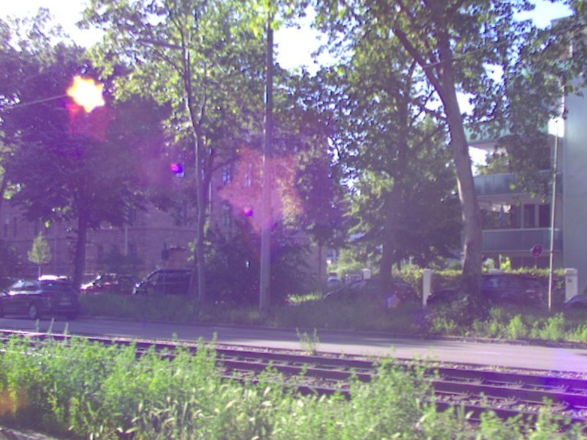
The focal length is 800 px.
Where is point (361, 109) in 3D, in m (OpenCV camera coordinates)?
(2.52, -3.88, 28.98)

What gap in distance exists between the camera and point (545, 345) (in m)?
18.7

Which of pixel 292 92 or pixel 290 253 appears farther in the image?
pixel 292 92

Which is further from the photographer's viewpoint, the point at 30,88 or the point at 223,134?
the point at 30,88

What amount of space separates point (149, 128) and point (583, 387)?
28.7 metres

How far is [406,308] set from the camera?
28546 mm

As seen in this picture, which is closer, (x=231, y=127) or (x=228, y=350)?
(x=228, y=350)

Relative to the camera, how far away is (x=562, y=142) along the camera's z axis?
4127 centimetres

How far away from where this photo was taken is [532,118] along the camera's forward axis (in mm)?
25826

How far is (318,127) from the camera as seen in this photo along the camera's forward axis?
3147 cm

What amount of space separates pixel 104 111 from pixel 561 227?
84.0 feet

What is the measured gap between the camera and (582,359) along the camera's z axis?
49.2ft

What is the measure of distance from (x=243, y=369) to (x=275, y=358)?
1582mm

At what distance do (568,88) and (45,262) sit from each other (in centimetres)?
5954

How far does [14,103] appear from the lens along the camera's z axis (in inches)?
1678

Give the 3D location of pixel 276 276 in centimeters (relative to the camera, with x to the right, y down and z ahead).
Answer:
(-67, 224, 3201)

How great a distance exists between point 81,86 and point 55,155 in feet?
11.9

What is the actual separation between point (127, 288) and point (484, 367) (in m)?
28.6

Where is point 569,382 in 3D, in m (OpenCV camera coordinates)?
(3.80, 2.17, 10.77)

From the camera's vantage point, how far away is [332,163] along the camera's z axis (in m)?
32.3

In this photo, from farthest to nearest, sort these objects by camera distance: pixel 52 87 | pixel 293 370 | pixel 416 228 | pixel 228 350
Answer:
pixel 416 228 → pixel 52 87 → pixel 228 350 → pixel 293 370

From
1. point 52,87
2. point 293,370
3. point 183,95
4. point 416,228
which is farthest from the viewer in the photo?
point 416,228

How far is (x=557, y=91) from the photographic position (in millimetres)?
25466
